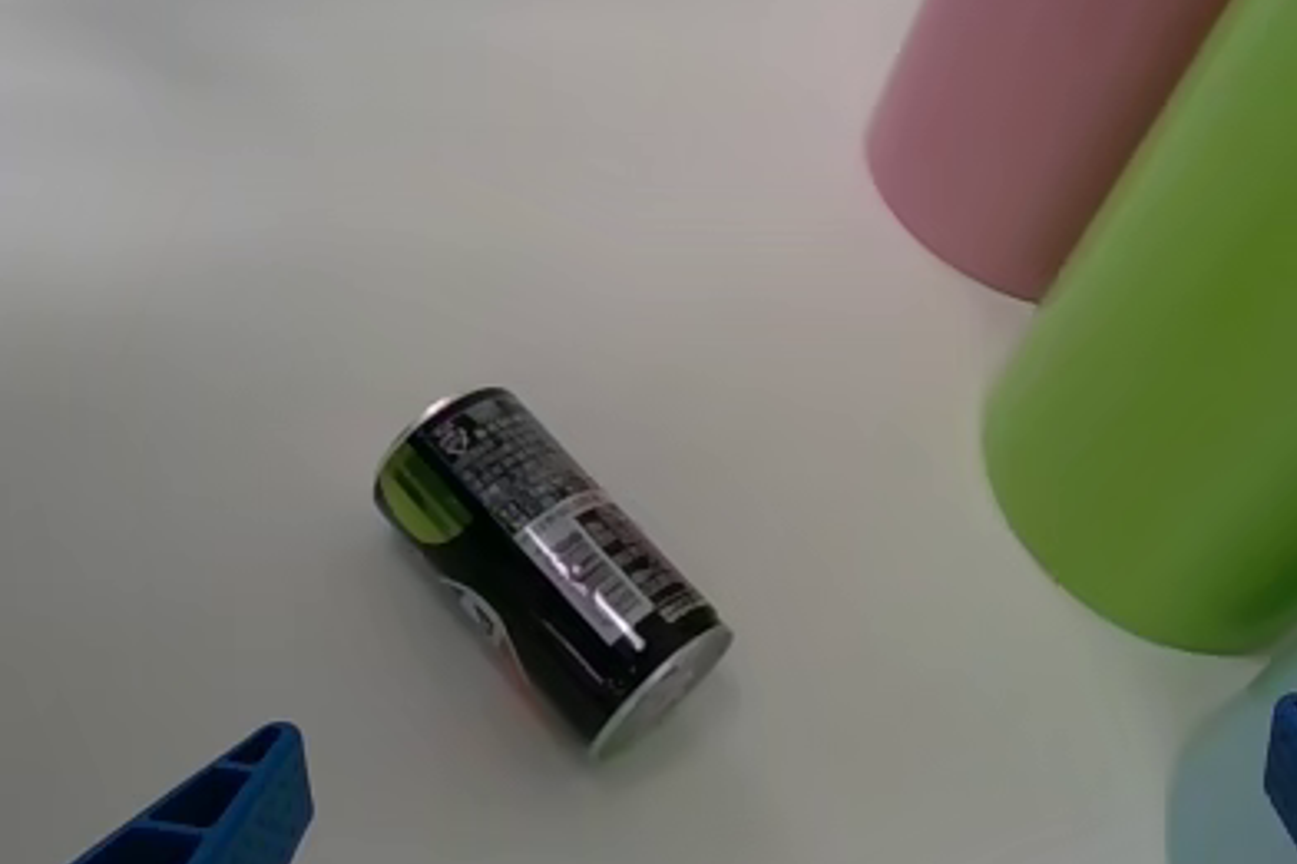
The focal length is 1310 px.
Give me the longest visible dimension of the can at pixel (544, 567). Reply in plain English.

It comes to about 11 cm.

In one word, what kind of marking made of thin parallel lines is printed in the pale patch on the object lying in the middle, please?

Barcode

Confirm or deny: the can at pixel (544, 567) is wider than 2 cm.

Yes.

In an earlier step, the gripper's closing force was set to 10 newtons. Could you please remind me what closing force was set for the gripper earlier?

The gripper's closing force was set to 10 newtons.

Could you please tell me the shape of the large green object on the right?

Like a cylinder

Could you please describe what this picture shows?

A mostly black can lies on its side on a plain pale surface, with pink, green and light blue rounded objects at the right and blue gripper fingertips at the lower edges.

